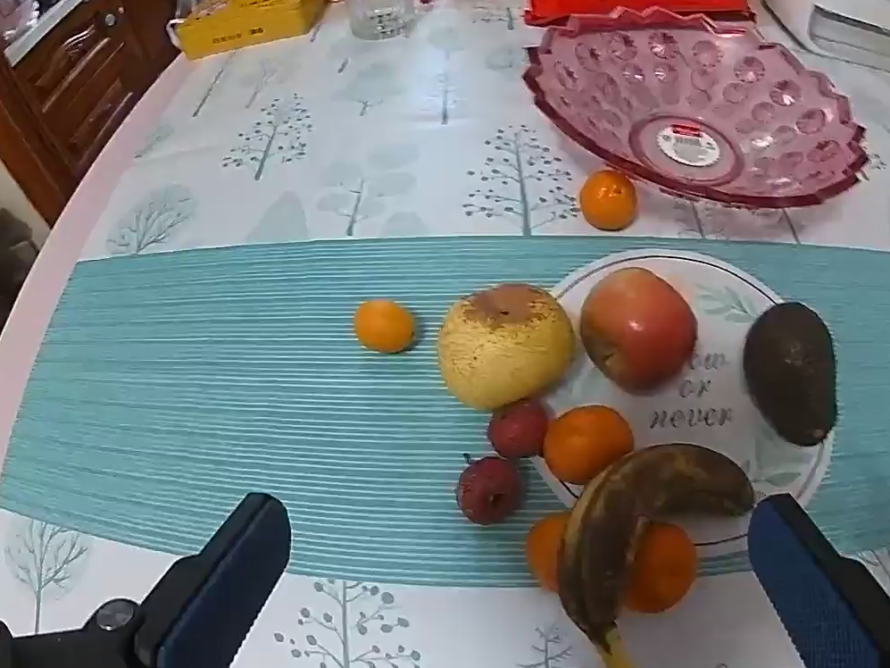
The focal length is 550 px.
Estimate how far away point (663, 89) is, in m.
0.46
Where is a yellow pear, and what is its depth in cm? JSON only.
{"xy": [503, 340], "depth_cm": 26.2}
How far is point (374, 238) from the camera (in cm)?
37.9
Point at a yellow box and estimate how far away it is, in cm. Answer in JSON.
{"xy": [275, 10], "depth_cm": 52.7}
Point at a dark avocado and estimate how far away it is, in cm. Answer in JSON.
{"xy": [786, 345], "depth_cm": 27.7}
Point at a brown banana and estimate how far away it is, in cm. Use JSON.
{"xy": [661, 481], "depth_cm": 23.9}
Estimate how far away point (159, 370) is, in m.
0.32
